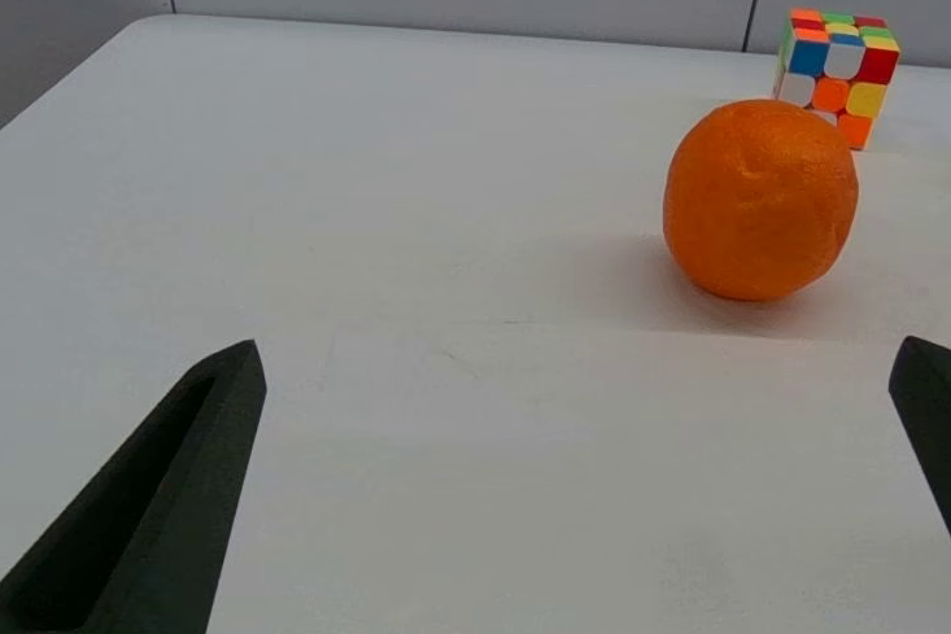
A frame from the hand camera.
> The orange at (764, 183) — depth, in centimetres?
30.3
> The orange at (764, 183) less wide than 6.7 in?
yes
